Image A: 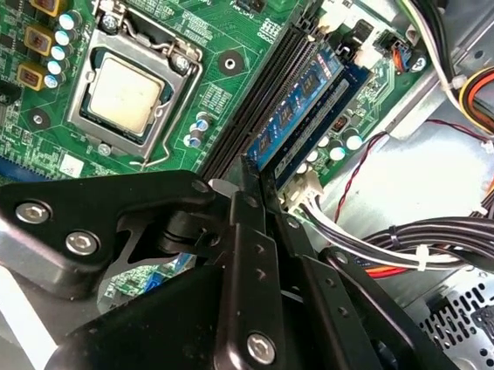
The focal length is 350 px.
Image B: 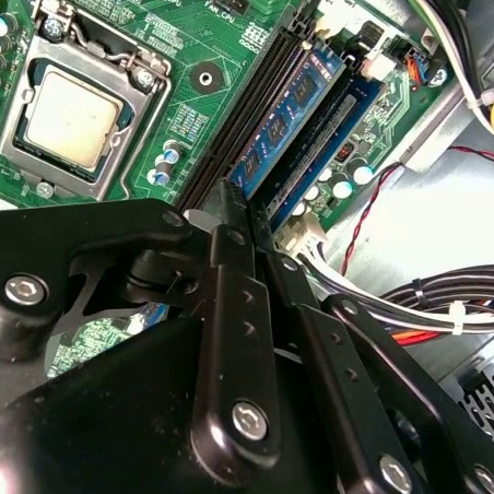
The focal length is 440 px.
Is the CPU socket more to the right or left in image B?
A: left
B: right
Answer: A
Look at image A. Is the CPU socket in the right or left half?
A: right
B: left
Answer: B
